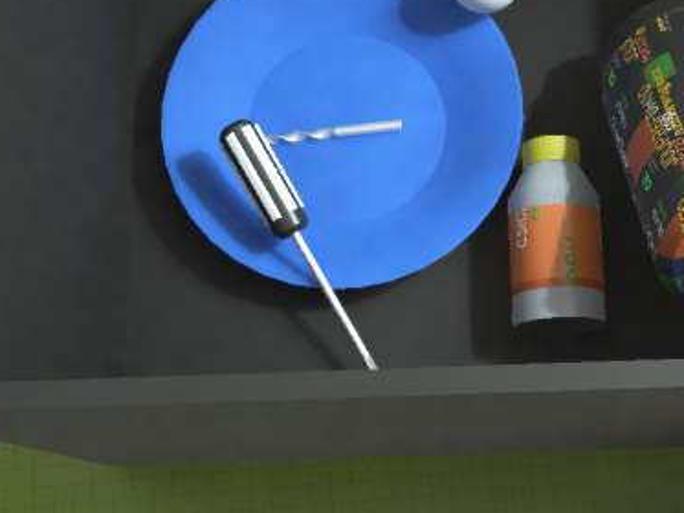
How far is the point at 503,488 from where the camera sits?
550 mm

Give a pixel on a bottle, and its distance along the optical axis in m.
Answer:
(554, 242), 0.530 m

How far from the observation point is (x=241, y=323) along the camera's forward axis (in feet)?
1.930

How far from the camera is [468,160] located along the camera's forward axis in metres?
0.584

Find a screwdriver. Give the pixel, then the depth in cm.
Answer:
(277, 204), 55.1 cm

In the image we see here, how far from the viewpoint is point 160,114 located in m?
0.626

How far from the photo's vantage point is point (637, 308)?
562 mm
